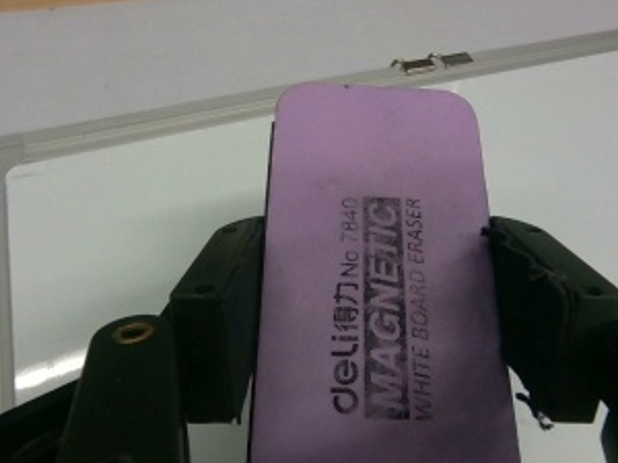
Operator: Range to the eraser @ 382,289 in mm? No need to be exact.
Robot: 84 mm
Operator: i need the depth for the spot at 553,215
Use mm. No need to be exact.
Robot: 207 mm
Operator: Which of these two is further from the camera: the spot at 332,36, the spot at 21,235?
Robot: the spot at 332,36
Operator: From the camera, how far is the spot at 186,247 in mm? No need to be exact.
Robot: 187 mm
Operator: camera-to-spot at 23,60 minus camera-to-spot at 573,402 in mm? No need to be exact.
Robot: 180 mm
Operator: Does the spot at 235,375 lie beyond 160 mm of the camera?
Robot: no
